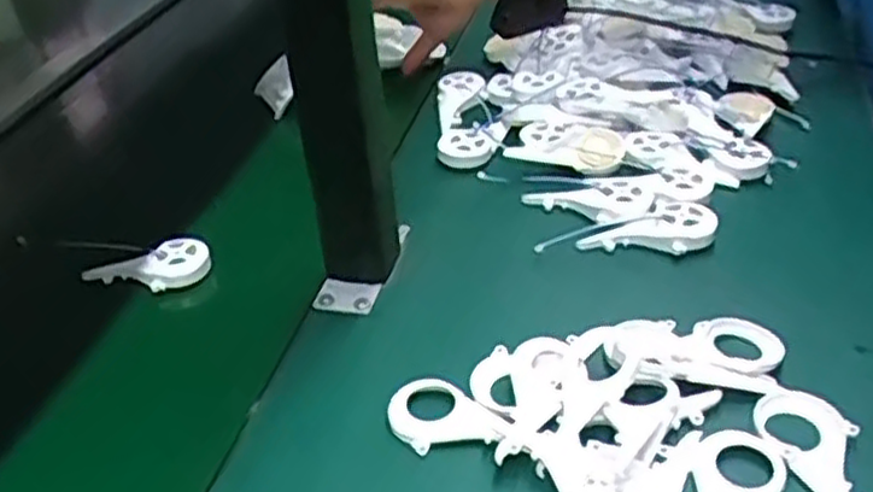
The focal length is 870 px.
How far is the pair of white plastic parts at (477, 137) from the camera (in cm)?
74.9
